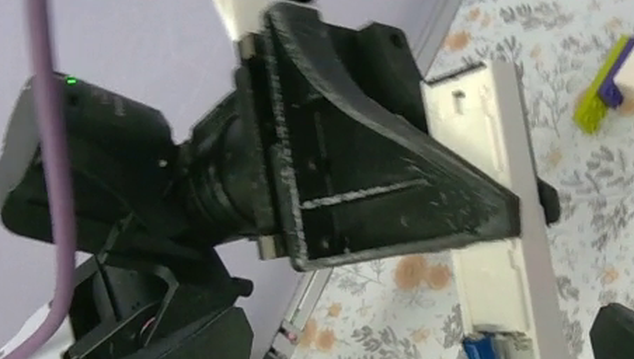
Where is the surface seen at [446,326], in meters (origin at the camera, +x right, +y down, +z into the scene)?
(0.135, 0.152, 0.609)

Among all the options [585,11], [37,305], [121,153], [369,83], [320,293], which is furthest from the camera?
[320,293]

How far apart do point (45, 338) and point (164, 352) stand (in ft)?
0.797

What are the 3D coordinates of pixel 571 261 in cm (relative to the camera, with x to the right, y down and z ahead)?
(23.8, 7.6, 53.5)

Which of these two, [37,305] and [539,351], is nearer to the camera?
[539,351]

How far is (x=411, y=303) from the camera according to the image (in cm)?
65.3

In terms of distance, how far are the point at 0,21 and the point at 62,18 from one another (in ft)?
0.166

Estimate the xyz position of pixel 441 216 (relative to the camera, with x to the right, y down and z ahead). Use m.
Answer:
(0.042, 0.012, 0.200)

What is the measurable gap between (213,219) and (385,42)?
0.114 m

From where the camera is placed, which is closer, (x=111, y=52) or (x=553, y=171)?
(x=553, y=171)

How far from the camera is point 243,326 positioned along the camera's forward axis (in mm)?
149

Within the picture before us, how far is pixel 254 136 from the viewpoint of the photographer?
0.244 m

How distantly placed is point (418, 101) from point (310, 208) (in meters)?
0.065

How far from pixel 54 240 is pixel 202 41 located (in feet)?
1.527

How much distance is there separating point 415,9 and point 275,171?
0.709m

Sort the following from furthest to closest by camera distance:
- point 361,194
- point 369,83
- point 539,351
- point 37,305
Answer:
point 37,305 > point 369,83 > point 361,194 > point 539,351

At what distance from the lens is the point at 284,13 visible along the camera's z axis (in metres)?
0.234

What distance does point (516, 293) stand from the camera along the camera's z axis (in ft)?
0.618

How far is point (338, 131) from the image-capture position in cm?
23.3

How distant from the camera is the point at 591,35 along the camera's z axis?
2.045 feet

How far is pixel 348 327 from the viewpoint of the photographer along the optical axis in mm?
707

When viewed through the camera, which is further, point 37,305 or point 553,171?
point 37,305

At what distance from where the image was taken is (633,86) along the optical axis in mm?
529
